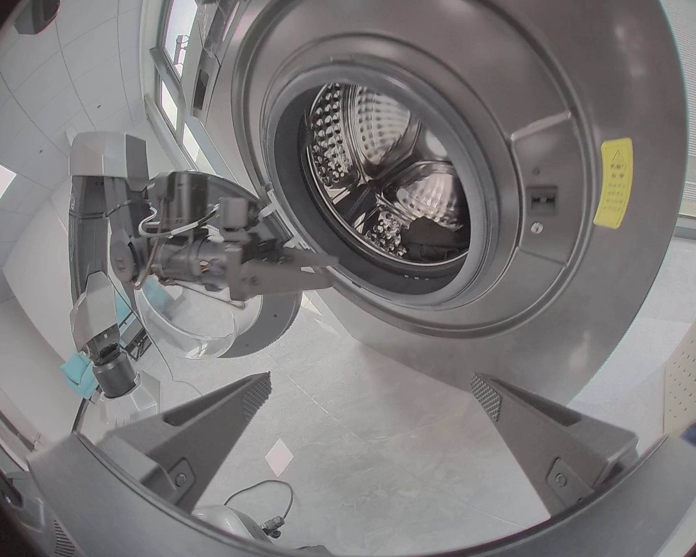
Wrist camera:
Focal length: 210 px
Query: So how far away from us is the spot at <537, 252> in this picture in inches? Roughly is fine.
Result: 5 inches
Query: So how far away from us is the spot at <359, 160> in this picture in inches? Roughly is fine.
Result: 22 inches
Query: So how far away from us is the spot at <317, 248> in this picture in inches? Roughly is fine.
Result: 15 inches
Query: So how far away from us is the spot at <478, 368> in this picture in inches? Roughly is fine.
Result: 12 inches
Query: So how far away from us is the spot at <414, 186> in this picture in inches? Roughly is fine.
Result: 20 inches
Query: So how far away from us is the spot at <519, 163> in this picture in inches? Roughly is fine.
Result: 4 inches
